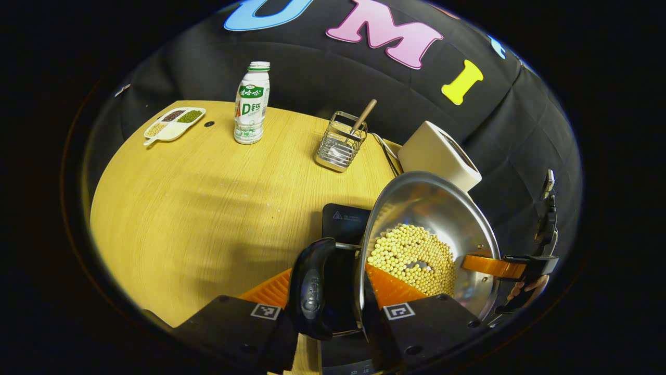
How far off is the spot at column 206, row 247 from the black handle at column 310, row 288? 7.1 inches
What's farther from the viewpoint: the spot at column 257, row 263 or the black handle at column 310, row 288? The spot at column 257, row 263
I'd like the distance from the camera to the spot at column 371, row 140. 18.7 inches
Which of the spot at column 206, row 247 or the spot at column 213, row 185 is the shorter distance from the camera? The spot at column 206, row 247
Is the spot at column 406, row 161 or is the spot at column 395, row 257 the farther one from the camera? The spot at column 406, row 161
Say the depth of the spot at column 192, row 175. 8.4 inches
